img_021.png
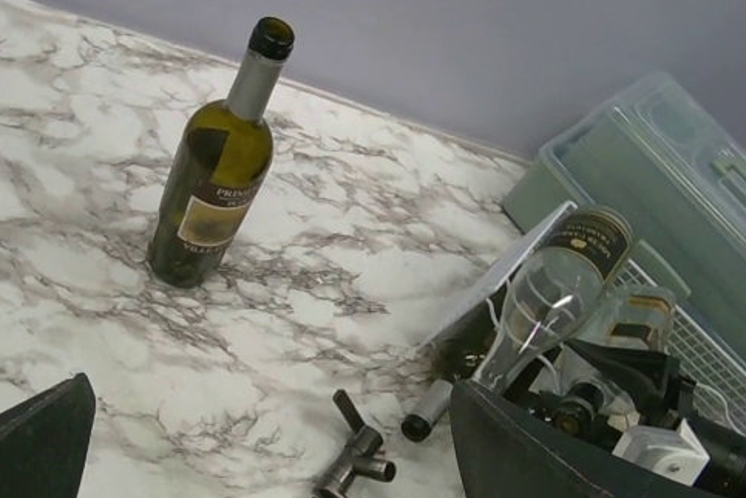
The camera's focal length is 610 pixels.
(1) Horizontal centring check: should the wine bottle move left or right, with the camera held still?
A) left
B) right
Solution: B
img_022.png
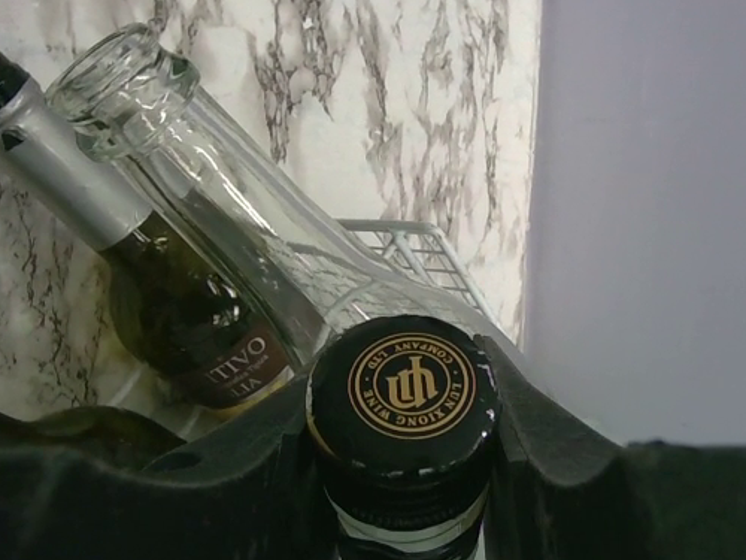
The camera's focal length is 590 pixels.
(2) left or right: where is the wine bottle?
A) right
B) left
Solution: B
